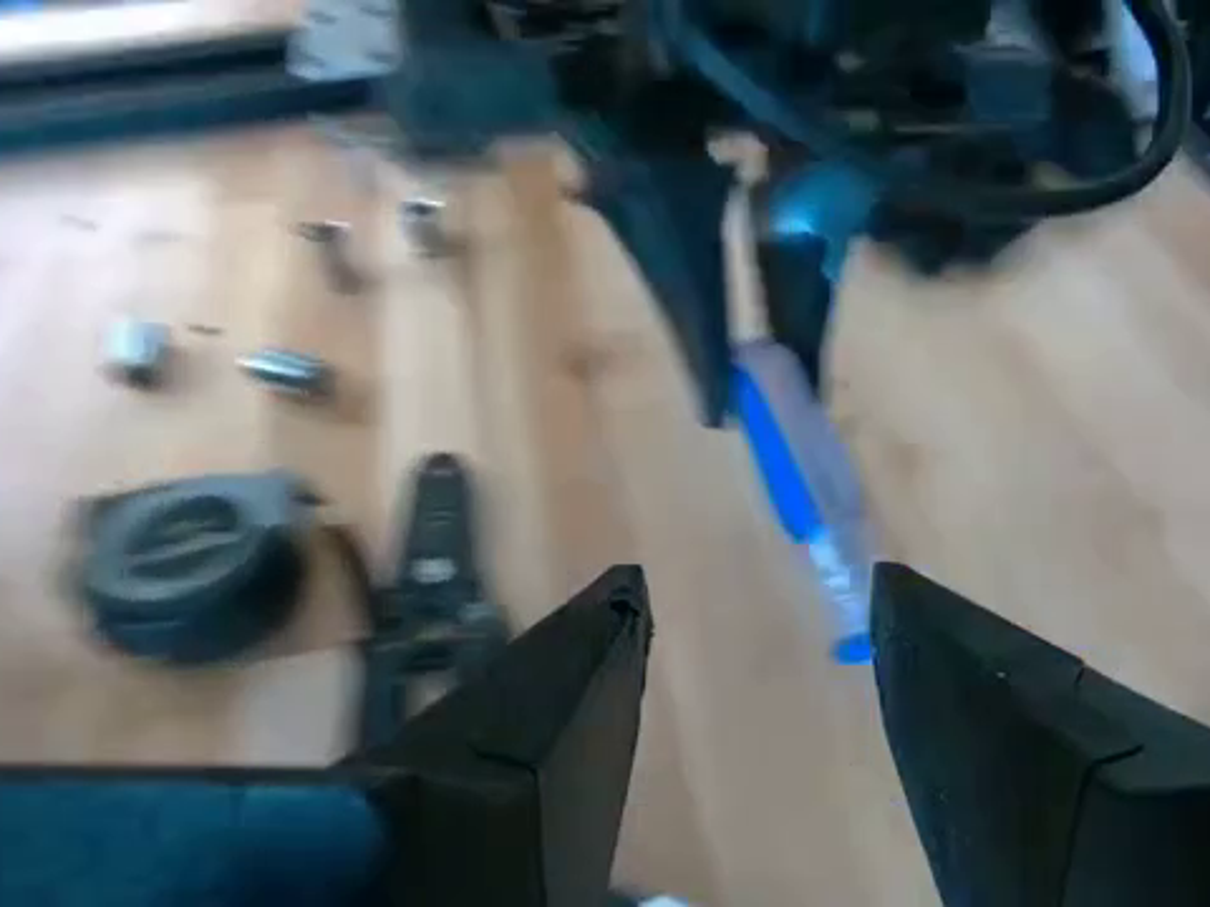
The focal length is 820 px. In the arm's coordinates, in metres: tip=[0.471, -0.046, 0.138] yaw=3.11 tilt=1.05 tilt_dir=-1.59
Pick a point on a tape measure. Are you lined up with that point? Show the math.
Tape measure: pixel (187, 555)
Where the gripper would land, going straight down: (746, 872)
Offset right in the image ≈ -0.165 m
Offset up in the image ≈ 0.079 m
Image right, in the arm's axes = (cos(yaw), sin(yaw)) = (cos(3.11), sin(3.11)) = (-1.000, 0.032)
Image up, in the arm's axes = (-sin(yaw), cos(yaw)) = (-0.032, -1.000)
Move = offset right × image right + offset up × image up = -0.165 × (-1.000, 0.032) + 0.079 × (-0.032, -1.000) = (0.162, -0.084) m
Goal = tip + move = (0.471, -0.046) + (0.162, -0.084) = (0.633, -0.130) m
Distance to move = √(0.162² + (-0.084)²) = 0.182 m
Lined up (within 0.02 m)? 0.182 ≥ 0.02, so no
